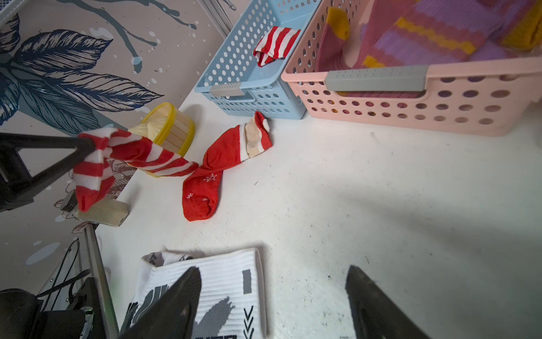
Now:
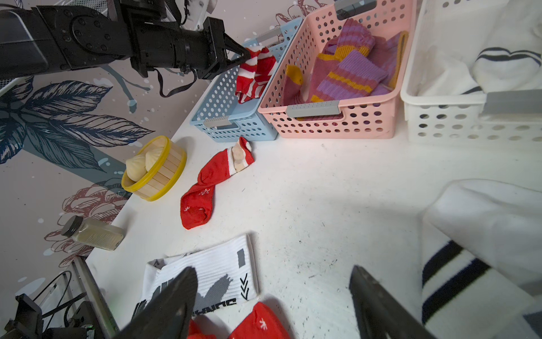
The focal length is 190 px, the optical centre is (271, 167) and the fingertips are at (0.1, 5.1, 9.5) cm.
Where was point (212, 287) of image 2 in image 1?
[209, 312]
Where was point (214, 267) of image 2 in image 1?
[214, 283]
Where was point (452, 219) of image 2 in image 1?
out of view
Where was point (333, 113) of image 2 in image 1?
[406, 88]
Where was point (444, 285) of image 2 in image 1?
out of view
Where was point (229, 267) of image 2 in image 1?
[231, 287]
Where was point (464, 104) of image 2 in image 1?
out of view
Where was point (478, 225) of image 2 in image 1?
out of view
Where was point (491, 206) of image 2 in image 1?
out of view
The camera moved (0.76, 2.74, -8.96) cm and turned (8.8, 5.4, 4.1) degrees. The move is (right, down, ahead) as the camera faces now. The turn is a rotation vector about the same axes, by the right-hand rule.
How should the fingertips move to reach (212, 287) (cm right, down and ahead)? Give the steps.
Match in image 1: (209, 312)
Lens distortion: small
Corrected for the turn = (209, 312) rotated by (-8.8, -5.4, -4.1) degrees = (191, 378)
Parallax in y = 378 - 287 = 91 px
Pixels from centre = 378 - 167 = 211 px
Depth = (focal length × move down - pixels from centre × move ahead) / parallax = (190 × 2.74 - 211 × (-8.96)) / 91 = (520.6 - (-1890.56)) / 91 = 2411.16 / 91 = 26.5 cm
Right of the camera ≈ -8.3 cm
Down from the camera ≈ 15.6 cm
Offset = (right, down, depth) - fingertips = (-8.3, 15.6, 26.5) - (0.1, 5.1, 9.5) = (-8.4, 10.5, 17.0) cm
If I closed now, would that point be between the fingertips? no
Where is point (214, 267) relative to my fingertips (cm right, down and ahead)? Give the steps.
Match in image 1: (214, 283)
Lens distortion: small
Corrected for the turn = (214, 283) rotated by (-8.8, -5.4, -4.1) degrees = (197, 338)
Parallax in y = 338 - 267 = 71 px
Pixels from centre = 338 - 167 = 171 px
Depth = (focal length × move down - pixels from centre × move ahead) / parallax = (190 × 2.74 - 171 × (-8.96)) / 71 = (520.6 - (-1532.16)) / 71 = 2052.76 / 71 = 28.9 cm
Right of the camera ≈ -8.6 cm
Down from the camera ≈ 14.2 cm
Offset = (right, down, depth) - fingertips = (-8.6, 14.2, 28.9) - (0.1, 5.1, 9.5) = (-8.7, 9.1, 19.4) cm
If I closed now, would that point be between the fingertips? no
